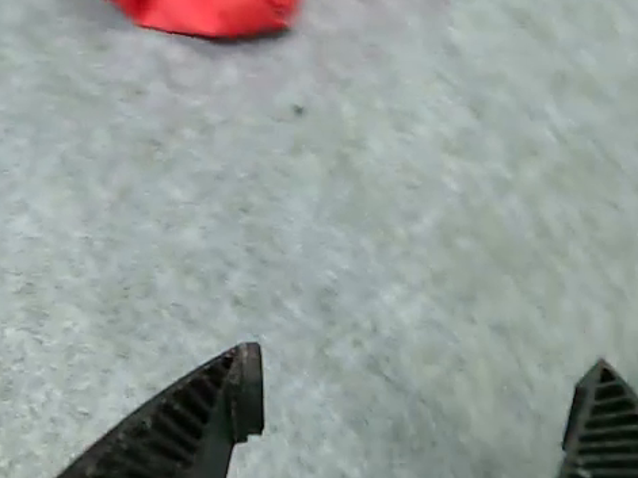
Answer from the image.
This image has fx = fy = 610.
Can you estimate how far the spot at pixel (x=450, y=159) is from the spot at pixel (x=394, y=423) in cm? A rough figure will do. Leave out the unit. 10
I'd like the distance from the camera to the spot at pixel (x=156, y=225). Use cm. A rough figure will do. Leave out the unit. 25
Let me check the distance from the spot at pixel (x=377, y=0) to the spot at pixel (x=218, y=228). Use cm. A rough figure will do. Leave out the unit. 11
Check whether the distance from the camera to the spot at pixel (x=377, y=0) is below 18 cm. Nope.
